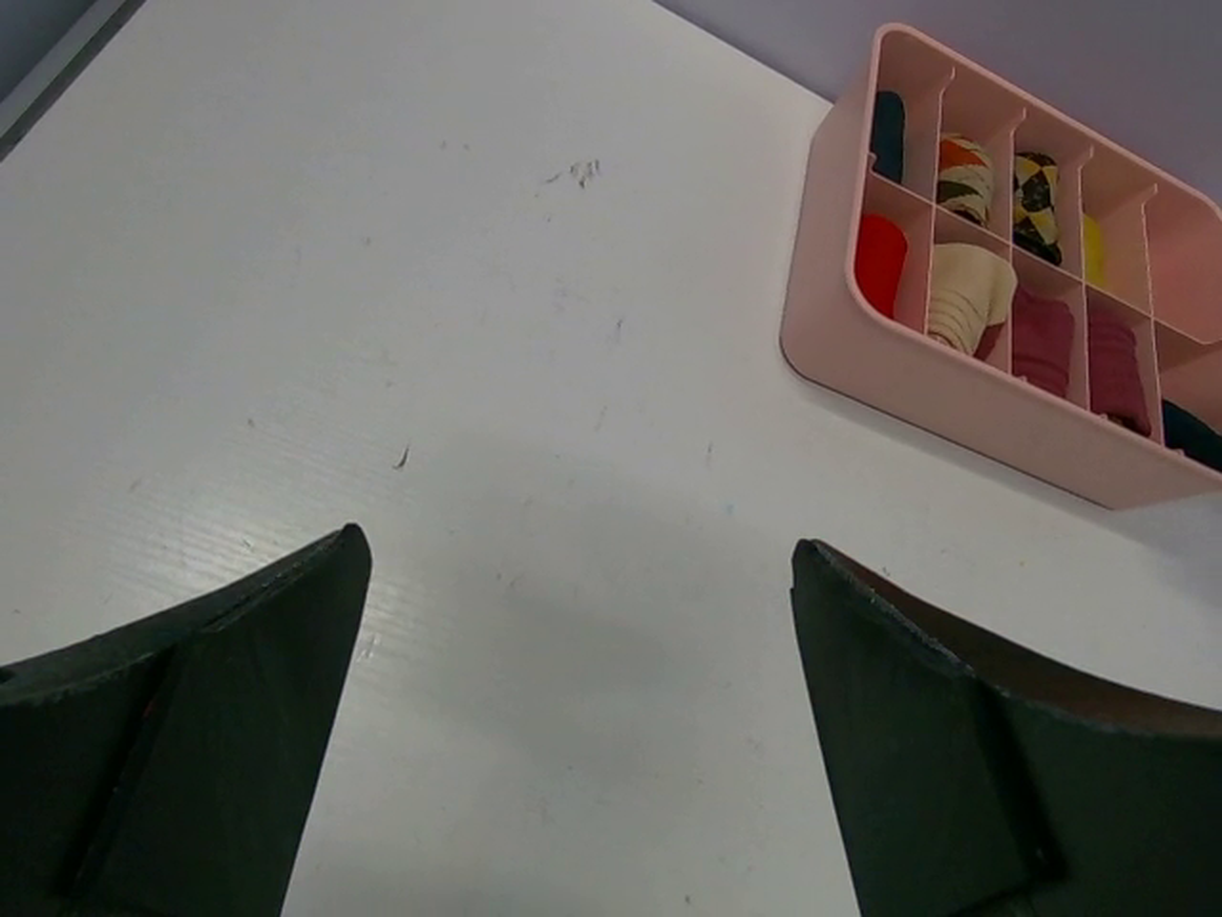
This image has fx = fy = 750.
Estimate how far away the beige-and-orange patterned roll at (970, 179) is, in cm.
47.7
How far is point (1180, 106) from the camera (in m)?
0.495
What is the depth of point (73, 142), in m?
0.355
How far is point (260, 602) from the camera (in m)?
0.105
